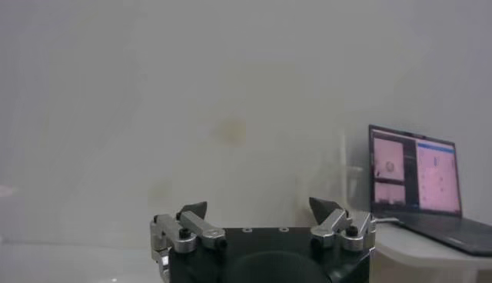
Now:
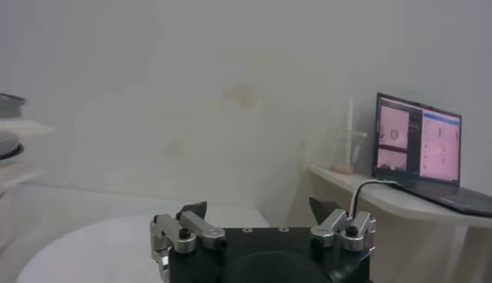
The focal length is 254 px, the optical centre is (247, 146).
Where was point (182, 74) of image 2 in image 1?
[168, 116]
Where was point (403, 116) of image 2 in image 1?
[396, 147]
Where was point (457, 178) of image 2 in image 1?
[458, 208]
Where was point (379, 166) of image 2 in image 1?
[377, 201]
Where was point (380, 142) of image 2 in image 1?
[376, 176]
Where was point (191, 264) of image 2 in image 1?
on the gripper
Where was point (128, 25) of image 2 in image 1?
[112, 70]
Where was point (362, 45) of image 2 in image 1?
[349, 79]
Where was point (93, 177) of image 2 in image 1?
[72, 229]
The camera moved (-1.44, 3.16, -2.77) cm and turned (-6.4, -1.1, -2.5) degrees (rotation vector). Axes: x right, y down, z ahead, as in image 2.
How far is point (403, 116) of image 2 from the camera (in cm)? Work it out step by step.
Match in image 1: (396, 147)
Lens distortion: small
With the camera's turn undone = (396, 147) rotated by (6.4, 1.1, 2.5) degrees = (404, 125)
Parallax in y = 125 − 116 = 9 px, too small to triangulate
Depth ≈ 79.2 cm
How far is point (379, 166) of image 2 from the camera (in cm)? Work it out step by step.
Match in image 1: (377, 201)
Lens distortion: small
With the camera's turn undone = (377, 201) rotated by (6.4, 1.1, 2.5) degrees = (379, 178)
Parallax in y = 178 − 166 = 12 px
Pixels from centre = 178 − 146 = 32 px
Depth = (focal length × move down − pixels from centre × move ahead) / parallax = (254 × 3.16 − 32 × (-2.77)) / 12 = (802.64 − (-88.64)) / 12 = 891.28 / 12 = 74.3 cm
